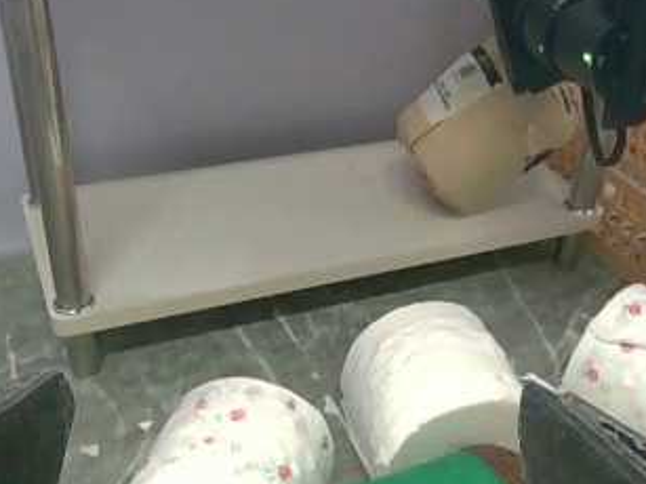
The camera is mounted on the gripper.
Input: Say which is more distant from the camera: the point at (554, 247) or the tan wrapped paper towel roll @ (478, 131).
Output: The point at (554, 247)
Input: Which sits further from the lens, the point at (413, 386) or the point at (499, 261)?
Output: The point at (499, 261)
Input: What's the z-distance of the point at (207, 240) from the camera?
Output: Approximately 69.1 centimeters
Input: camera to the point at (219, 110) distance pls
Output: Approximately 81.8 centimeters
